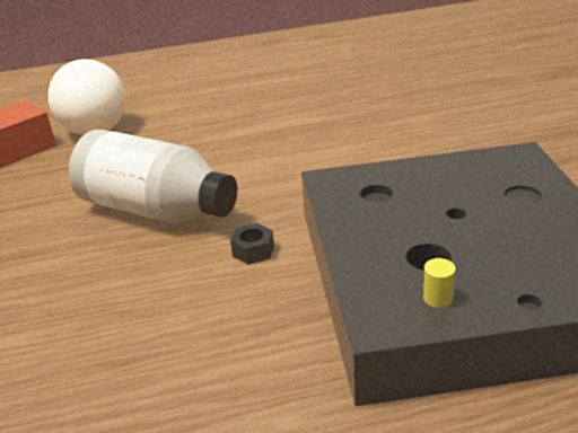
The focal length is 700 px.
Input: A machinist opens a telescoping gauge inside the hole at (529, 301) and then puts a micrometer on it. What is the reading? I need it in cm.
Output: 1.2 centimetres.
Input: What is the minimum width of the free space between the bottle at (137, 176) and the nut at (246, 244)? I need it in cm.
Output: 1.5 centimetres.
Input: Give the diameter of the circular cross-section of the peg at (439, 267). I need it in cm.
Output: 1.5 centimetres.
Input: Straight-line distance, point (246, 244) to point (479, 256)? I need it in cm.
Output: 14.9 centimetres.
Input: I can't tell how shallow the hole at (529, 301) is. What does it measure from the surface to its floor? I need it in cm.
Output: 0.6 centimetres.
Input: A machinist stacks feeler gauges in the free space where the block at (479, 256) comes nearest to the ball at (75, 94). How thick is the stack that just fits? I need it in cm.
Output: 21.5 centimetres.
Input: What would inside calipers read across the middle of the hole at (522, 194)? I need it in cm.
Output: 2.3 centimetres.
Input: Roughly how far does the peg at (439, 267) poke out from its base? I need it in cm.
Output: 2.0 centimetres.
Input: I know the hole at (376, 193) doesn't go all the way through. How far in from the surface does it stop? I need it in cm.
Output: 0.6 centimetres.
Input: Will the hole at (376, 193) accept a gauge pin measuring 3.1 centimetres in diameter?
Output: No.
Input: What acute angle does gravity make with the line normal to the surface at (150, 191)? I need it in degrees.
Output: 70°.
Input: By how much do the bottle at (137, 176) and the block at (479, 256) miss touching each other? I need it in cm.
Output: 4.5 centimetres.
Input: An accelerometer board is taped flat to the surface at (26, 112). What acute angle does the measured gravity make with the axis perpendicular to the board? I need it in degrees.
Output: 1°.
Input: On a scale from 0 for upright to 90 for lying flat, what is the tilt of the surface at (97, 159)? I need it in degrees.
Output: 47°.
